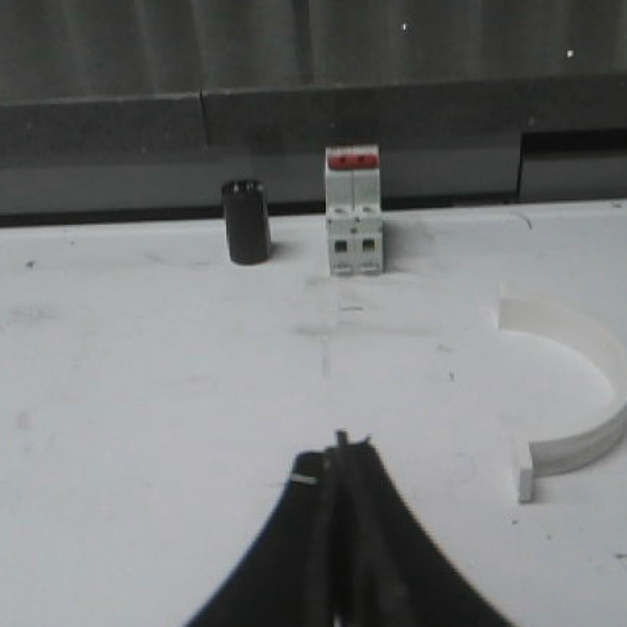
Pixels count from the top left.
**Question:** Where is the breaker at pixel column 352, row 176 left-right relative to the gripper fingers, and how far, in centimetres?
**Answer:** right 1.1

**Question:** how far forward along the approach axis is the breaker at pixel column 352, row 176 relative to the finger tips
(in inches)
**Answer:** 14.6

